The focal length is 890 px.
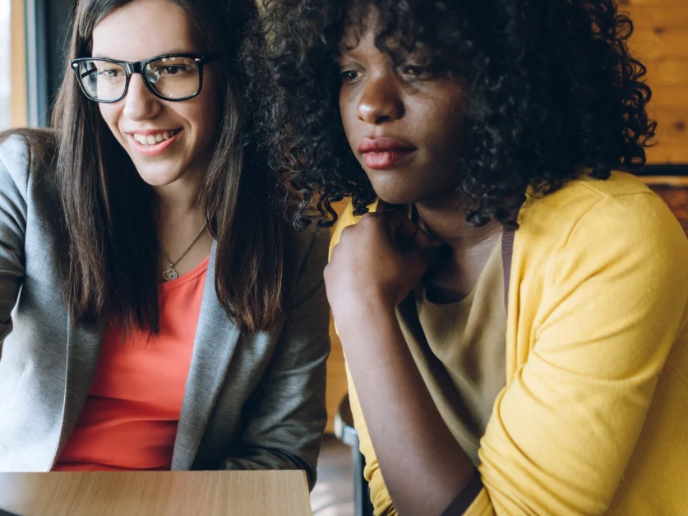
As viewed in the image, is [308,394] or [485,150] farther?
[308,394]

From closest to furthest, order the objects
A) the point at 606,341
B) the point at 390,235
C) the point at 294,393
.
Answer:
the point at 606,341
the point at 390,235
the point at 294,393

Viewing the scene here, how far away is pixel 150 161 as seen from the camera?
117 cm

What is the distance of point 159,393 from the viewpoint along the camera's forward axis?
1216mm

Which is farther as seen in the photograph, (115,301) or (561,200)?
(115,301)

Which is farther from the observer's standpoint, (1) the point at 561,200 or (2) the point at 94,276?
(2) the point at 94,276

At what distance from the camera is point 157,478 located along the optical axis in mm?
852

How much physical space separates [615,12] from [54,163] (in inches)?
29.9

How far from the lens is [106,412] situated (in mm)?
1211

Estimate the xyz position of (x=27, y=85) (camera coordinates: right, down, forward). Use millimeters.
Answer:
(-1236, -676, 3350)

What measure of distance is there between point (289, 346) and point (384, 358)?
36 cm

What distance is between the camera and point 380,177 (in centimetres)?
97

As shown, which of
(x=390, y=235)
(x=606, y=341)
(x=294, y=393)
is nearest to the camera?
(x=606, y=341)

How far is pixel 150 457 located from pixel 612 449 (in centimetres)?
62

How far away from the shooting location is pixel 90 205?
1.18 meters

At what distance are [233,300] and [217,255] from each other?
70 mm

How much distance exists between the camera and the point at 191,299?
124 centimetres

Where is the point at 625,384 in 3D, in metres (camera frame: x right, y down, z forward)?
(0.25, 0.11, 0.85)

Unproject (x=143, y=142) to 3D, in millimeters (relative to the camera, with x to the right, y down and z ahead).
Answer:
(-267, -154, 1163)

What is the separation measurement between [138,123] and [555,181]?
0.53m

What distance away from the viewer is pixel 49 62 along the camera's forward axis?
3.41 meters

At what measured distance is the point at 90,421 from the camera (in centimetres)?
121

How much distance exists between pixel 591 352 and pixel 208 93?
0.60 metres
